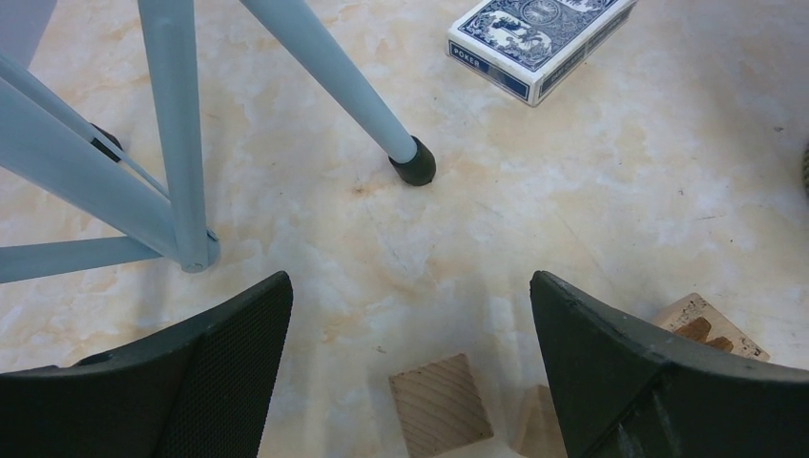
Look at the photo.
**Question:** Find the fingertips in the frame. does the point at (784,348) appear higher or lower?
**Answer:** lower

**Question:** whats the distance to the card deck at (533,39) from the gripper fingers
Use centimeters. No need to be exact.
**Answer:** roughly 16 centimeters

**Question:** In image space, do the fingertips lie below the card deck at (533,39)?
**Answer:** yes

